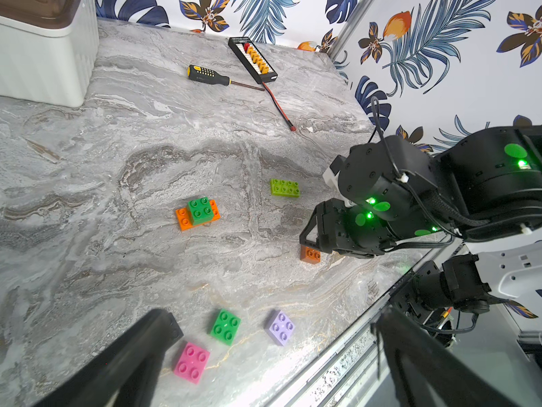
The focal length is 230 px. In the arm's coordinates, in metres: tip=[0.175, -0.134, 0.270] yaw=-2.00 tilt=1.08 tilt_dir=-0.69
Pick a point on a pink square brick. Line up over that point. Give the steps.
Pink square brick: pixel (193, 359)
Spot straight below the gripper: (188, 337)
Offset right in the picture ~ 0.007 m
Offset up in the picture ~ -0.023 m
Picture right, in the arm's axes = (cos(yaw), sin(yaw)) = (cos(-2.00), sin(-2.00)) = (-0.416, -0.909)
Picture up, in the arm's axes = (-sin(yaw), cos(yaw)) = (0.909, -0.416)
Move = offset right * picture right + offset up * picture up = 0.007 * (-0.416, -0.909) + (-0.023) * (0.909, -0.416) = (-0.024, 0.003) m
Target = tip + move = (0.175, -0.134) + (-0.024, 0.003) = (0.151, -0.131) m
Length of the move = sqrt((-0.024)**2 + 0.003**2) = 0.024 m
Already lined up (within 0.02 m)? 0.024 >= 0.02, so no
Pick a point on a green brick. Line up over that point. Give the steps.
Green brick: pixel (225, 328)
Spot straight below the gripper: (188, 337)
Offset right in the picture ~ 0.042 m
Offset up in the picture ~ 0.008 m
Picture right, in the arm's axes = (cos(yaw), sin(yaw)) = (cos(-2.00), sin(-2.00)) = (-0.416, -0.909)
Picture up, in the arm's axes = (-sin(yaw), cos(yaw)) = (0.909, -0.416)
Move = offset right * picture right + offset up * picture up = 0.042 * (-0.416, -0.909) + 0.008 * (0.909, -0.416) = (-0.010, -0.042) m
Target = tip + move = (0.175, -0.134) + (-0.010, -0.042) = (0.165, -0.176) m
Length of the move = sqrt((-0.010)**2 + (-0.042)**2) = 0.043 m
Already lined up (within 0.02 m)? 0.043 >= 0.02, so no
